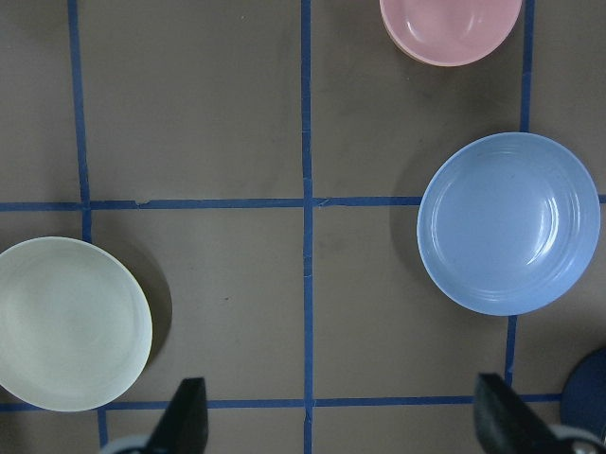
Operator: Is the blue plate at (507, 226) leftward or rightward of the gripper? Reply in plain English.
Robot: I'm going with right.
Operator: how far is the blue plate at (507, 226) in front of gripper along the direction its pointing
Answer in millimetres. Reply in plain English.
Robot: About 340 millimeters, forward only.
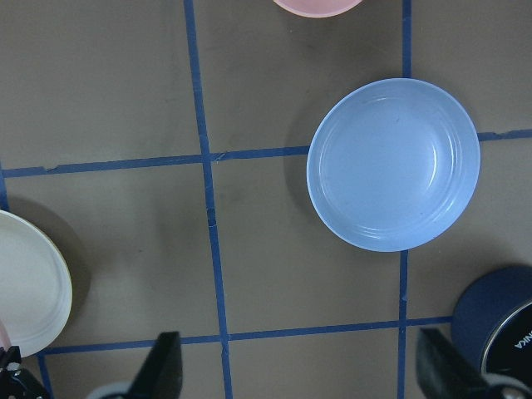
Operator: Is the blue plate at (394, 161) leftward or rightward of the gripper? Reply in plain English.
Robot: I'm going with right.
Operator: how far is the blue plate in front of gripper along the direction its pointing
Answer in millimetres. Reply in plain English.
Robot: About 312 millimeters, forward only.
